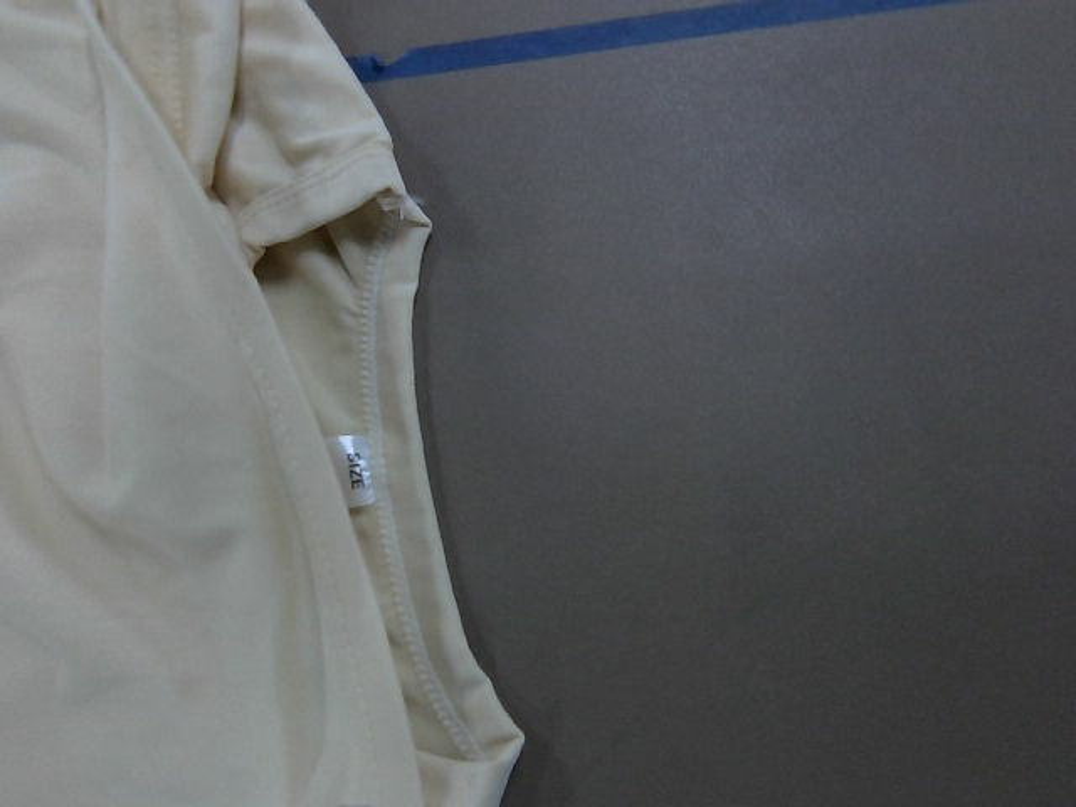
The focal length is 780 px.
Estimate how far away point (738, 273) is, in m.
0.226
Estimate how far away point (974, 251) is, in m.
0.220
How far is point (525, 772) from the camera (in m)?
0.206
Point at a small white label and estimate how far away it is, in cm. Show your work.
Position in the image: (348, 449)
Opposite edges: (345, 436), (367, 503)
Apparent size = sqrt((367 - 345)^2 + (503 - 436)^2) = 71 px
Real size ≈ 2.0 cm
Distance = focal length * real size / apparent size = 780 * 2.0 / 71 = 22.0 cm
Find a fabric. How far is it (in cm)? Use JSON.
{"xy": [226, 638], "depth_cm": 21.4}
